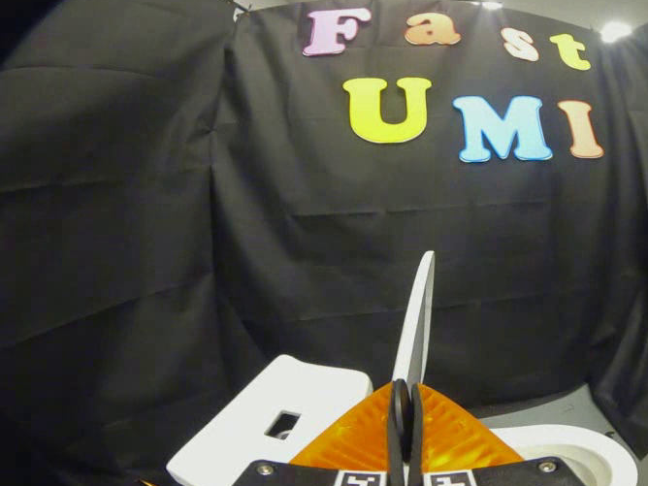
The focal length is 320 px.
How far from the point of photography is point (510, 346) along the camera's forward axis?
98.1cm

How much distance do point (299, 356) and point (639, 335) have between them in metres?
1.356

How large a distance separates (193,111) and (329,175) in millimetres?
594

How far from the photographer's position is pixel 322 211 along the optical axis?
1.102m

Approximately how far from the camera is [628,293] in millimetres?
831

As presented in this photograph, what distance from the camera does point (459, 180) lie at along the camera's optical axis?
1043 mm

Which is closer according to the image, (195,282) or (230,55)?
(195,282)

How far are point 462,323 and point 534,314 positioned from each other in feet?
0.960

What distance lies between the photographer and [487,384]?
0.993 meters

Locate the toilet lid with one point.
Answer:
[418,320]

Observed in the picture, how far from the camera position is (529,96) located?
98.7 cm

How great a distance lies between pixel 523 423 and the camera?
0.821 m

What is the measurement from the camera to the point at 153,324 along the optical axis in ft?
2.614

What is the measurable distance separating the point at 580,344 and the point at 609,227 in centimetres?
59.2

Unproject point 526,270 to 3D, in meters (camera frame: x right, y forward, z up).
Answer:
(0.727, 0.981, -0.112)

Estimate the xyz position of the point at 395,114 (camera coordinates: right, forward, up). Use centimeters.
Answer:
(24.0, 109.4, 55.9)

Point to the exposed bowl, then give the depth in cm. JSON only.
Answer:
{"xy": [588, 461], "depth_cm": 27.1}

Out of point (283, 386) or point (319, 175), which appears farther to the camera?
point (319, 175)

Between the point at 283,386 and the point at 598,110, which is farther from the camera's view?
the point at 598,110
